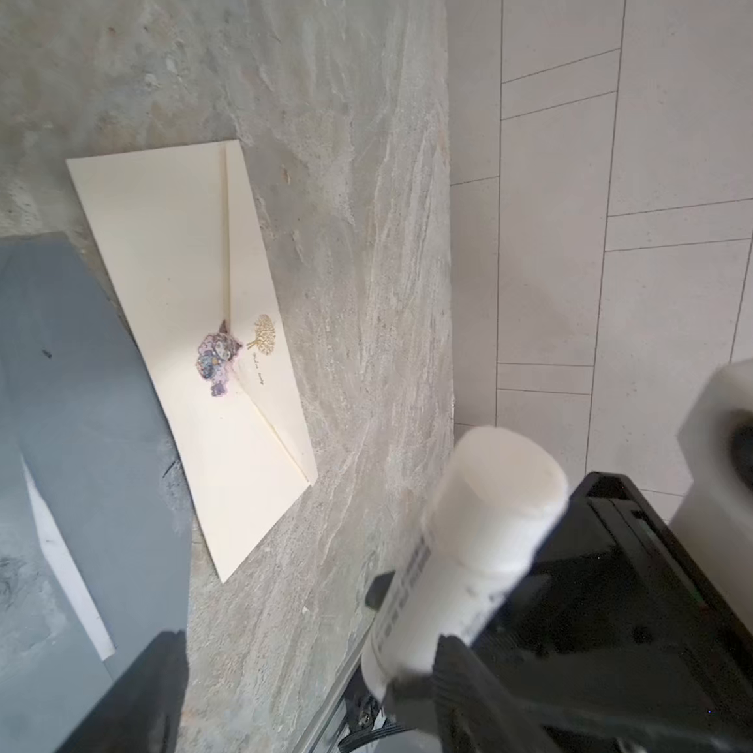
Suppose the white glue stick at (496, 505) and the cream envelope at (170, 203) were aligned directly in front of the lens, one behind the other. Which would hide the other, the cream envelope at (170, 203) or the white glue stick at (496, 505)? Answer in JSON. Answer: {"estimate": "the white glue stick"}
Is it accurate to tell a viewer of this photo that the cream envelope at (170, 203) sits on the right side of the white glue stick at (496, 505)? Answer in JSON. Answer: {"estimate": "no"}
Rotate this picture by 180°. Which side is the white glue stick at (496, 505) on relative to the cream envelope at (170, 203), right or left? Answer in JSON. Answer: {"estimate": "left"}
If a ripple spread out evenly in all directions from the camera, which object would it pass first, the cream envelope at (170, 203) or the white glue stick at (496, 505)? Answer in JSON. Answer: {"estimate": "the white glue stick"}
